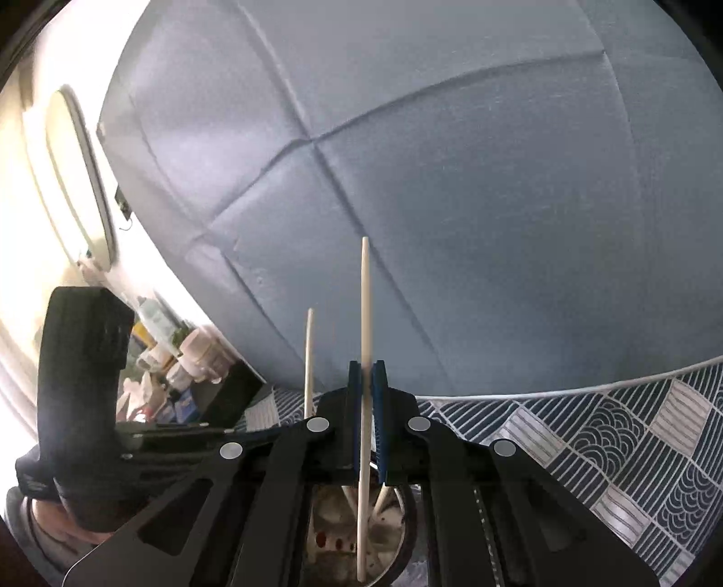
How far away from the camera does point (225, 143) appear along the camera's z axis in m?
0.199

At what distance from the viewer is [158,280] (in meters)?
0.459

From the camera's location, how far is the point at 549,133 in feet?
0.367

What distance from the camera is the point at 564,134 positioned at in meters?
0.107

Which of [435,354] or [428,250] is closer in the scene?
[428,250]

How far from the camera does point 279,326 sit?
1.165 ft

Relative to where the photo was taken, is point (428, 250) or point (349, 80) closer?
point (349, 80)

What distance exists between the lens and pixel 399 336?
0.274 metres

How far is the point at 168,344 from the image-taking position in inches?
20.81

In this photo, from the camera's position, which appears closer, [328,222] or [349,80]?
[349,80]

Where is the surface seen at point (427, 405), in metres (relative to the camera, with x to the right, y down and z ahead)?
(0.084, 0.142, 0.327)

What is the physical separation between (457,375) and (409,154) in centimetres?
22.8

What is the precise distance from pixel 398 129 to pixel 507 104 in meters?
0.069

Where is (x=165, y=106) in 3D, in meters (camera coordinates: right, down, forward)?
(-0.205, -0.199, 0.188)

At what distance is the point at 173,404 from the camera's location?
0.472 m

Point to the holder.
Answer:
(398, 530)

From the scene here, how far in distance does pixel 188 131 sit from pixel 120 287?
709 mm

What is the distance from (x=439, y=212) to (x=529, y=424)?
0.242 meters
